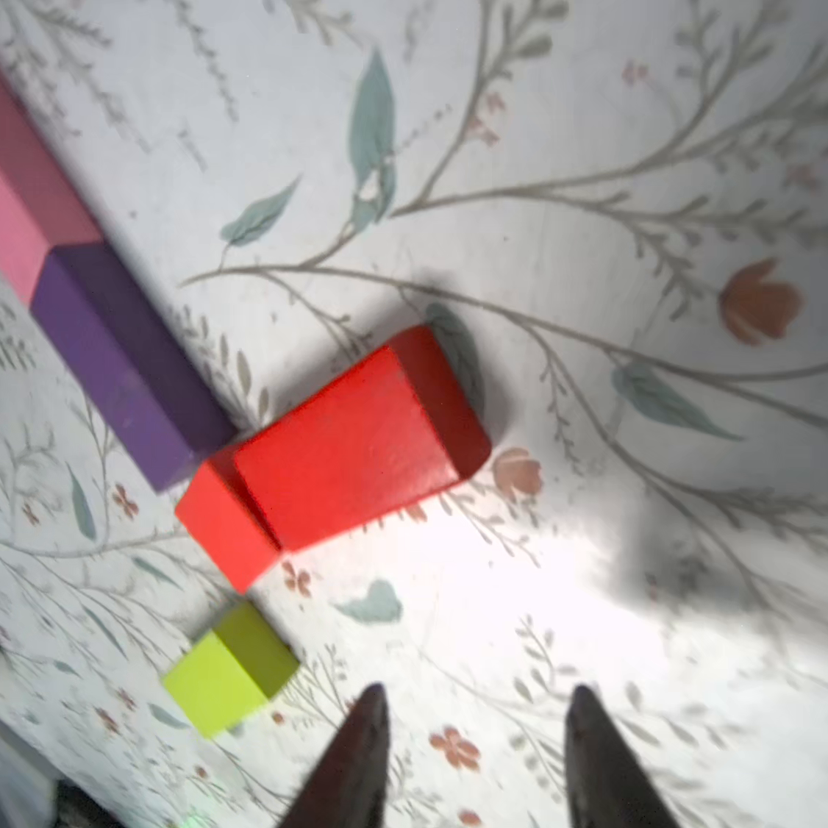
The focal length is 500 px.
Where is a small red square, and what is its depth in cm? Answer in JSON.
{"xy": [226, 526], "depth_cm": 13.3}
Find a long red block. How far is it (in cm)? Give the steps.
Pixel: (356, 432)
Edge pixels: (327, 386), (392, 510)
Apparent size = √((392 - 327)² + (510 - 386)²) = 140 px
Real size ≈ 2.7 cm
Distance = focal length × real size / apparent size = 500 × 2.7 / 140 = 9.6 cm
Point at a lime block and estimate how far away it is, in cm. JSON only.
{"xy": [226, 671], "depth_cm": 16.4}
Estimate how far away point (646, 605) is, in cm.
10.3
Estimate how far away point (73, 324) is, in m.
0.131
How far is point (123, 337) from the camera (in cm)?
12.8
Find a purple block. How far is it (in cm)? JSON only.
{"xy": [126, 364], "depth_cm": 12.8}
